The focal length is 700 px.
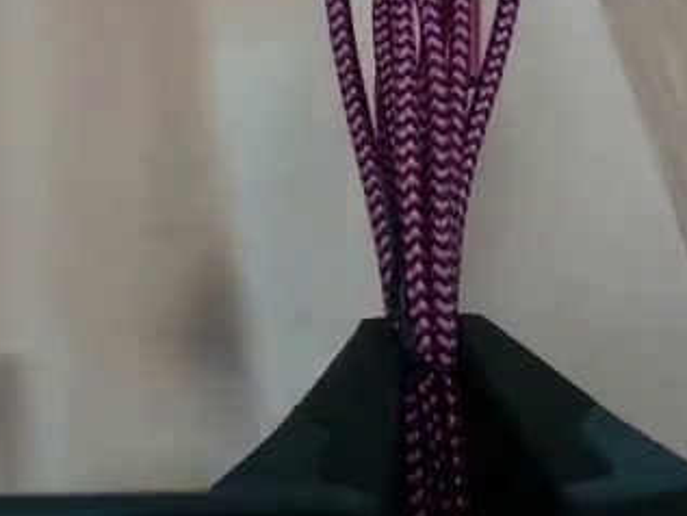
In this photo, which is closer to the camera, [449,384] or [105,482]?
[449,384]

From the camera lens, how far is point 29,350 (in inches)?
5.21

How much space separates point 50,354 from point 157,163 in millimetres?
42

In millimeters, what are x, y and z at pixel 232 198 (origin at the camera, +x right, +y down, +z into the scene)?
(-22, -12, 138)

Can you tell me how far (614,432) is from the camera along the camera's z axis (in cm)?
6.9

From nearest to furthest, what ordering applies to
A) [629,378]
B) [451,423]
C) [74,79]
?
[451,423]
[629,378]
[74,79]

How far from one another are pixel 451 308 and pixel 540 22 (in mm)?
81

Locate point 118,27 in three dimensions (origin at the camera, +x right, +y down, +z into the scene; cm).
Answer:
(-4.8, -5.0, 14.9)

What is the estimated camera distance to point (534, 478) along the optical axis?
6.8cm

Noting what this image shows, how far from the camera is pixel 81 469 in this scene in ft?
0.414

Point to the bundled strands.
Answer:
(417, 276)

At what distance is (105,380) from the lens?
5.12 inches

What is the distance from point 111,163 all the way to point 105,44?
28 millimetres

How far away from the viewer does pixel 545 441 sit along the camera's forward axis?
68mm

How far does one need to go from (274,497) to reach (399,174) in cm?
6.5

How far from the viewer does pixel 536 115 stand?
0.455 feet

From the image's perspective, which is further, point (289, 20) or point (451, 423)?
point (289, 20)

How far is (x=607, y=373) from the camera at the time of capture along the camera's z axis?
125 millimetres
